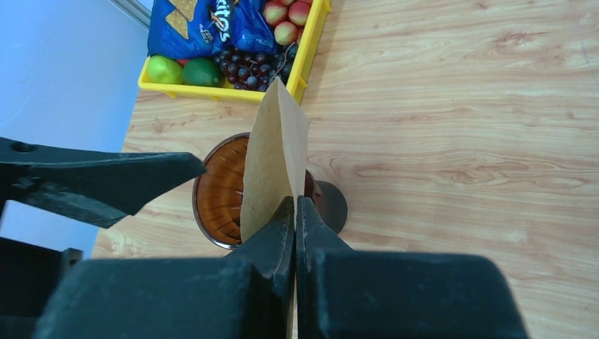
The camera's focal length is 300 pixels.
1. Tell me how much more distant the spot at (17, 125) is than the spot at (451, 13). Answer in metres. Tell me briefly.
0.113 meters, approximately.
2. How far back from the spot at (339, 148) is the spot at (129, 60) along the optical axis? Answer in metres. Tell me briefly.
Around 0.272 meters, I think.
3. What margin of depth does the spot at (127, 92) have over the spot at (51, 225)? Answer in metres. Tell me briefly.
That's about 0.122 meters.
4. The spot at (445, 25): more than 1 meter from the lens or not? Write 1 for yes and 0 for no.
0
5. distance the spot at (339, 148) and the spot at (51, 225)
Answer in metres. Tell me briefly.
0.606 meters or so.
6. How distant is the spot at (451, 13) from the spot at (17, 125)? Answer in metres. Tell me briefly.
Straight line: 0.774 meters.
